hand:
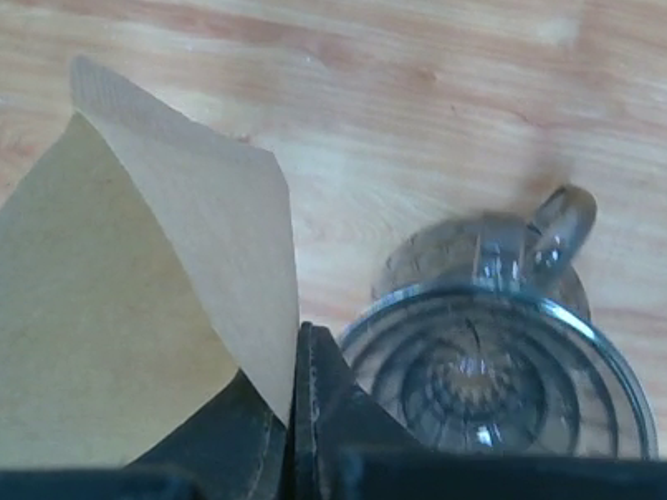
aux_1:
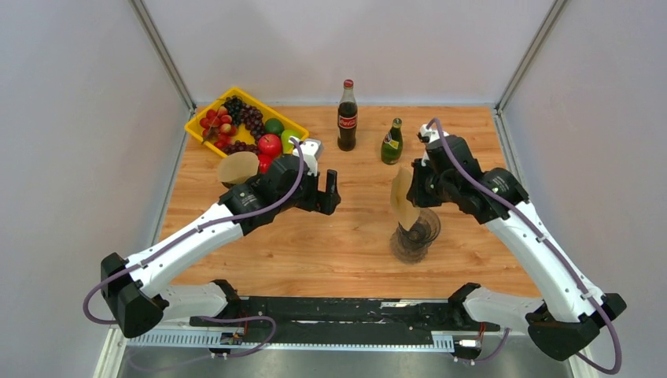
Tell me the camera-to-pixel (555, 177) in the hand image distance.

36.7 cm.

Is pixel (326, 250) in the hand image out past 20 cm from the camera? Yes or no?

Yes.

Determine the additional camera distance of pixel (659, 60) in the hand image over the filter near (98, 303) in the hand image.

22.3 cm.

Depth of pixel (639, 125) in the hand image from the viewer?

35.6 cm.

